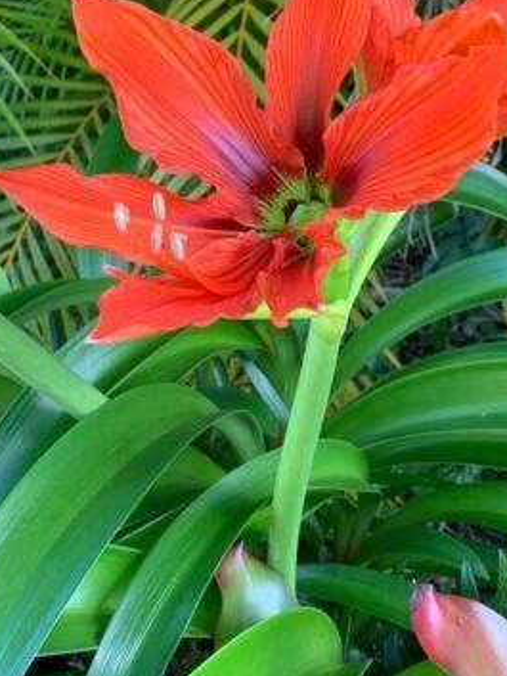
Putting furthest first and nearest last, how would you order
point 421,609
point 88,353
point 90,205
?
point 88,353, point 421,609, point 90,205

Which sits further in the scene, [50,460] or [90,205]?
[50,460]

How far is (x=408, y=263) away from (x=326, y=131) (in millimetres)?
1280

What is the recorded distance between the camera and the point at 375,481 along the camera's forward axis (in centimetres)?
73

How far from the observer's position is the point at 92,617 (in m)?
0.55

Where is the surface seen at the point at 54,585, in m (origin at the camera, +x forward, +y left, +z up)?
(0.48, 0.09, -0.11)

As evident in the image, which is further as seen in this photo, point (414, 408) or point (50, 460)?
point (414, 408)

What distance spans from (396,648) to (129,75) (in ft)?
1.50

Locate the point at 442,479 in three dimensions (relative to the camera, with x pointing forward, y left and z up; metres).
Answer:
(0.91, -0.17, -0.13)

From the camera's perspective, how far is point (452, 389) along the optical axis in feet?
2.17

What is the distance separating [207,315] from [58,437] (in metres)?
0.29

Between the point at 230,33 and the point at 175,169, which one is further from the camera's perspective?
the point at 230,33

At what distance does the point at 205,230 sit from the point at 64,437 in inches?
7.6

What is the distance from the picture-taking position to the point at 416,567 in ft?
2.56

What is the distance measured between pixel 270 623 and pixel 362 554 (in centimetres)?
28

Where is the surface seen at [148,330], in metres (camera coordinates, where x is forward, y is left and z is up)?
(0.32, 0.03, 0.00)

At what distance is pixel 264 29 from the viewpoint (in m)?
1.02

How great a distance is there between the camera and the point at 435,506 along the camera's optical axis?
0.73 meters

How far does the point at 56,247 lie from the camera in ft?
3.98

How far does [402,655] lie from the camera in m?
0.68

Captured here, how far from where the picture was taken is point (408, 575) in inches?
30.4

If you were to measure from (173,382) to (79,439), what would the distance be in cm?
13

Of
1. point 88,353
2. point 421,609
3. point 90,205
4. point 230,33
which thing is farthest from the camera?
point 230,33
